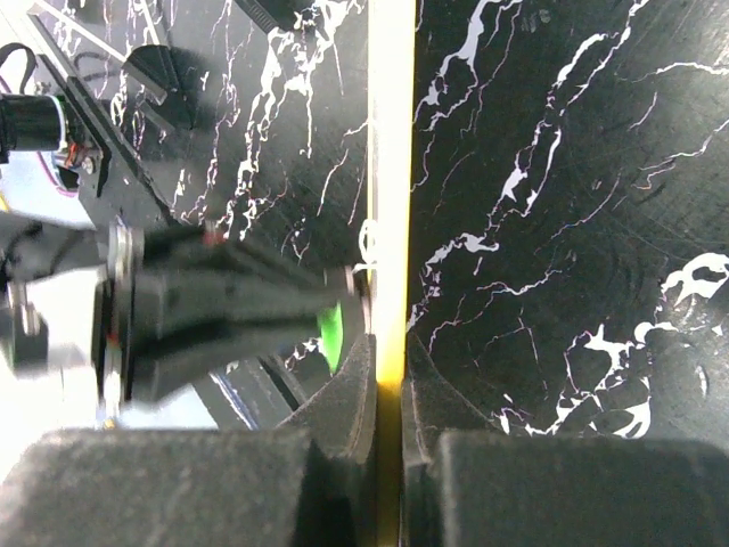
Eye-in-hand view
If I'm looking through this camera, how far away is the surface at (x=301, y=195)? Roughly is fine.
Close to 35 centimetres.
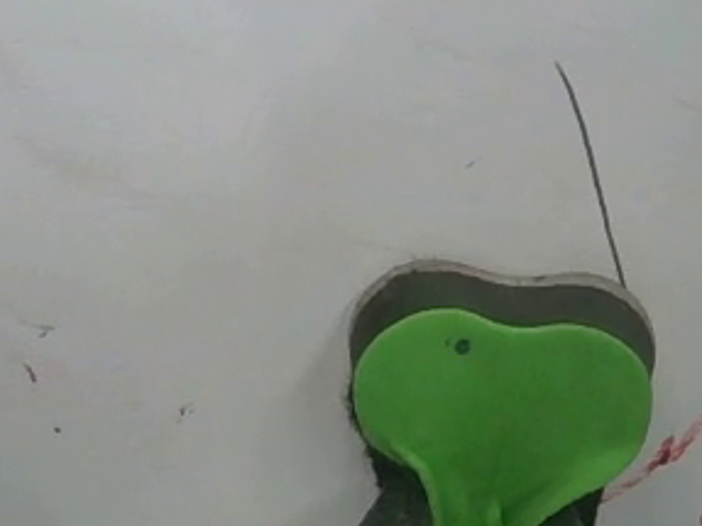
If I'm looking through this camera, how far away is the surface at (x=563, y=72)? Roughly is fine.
Close to 12 centimetres.
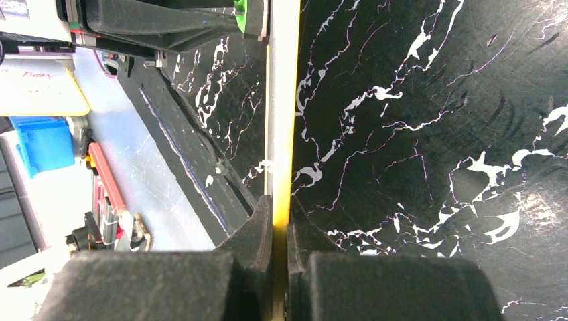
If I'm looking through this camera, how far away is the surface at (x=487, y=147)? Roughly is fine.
Close to 17 centimetres.
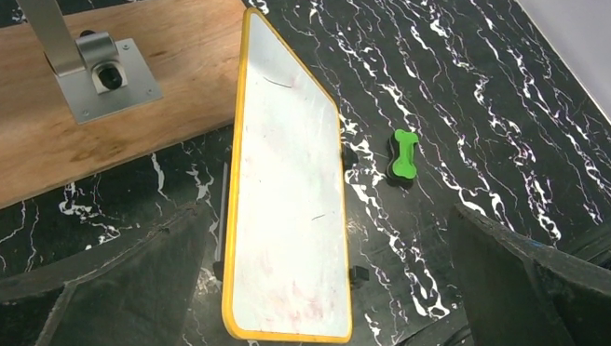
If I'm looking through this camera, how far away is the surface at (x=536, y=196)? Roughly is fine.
Close to 59 centimetres.
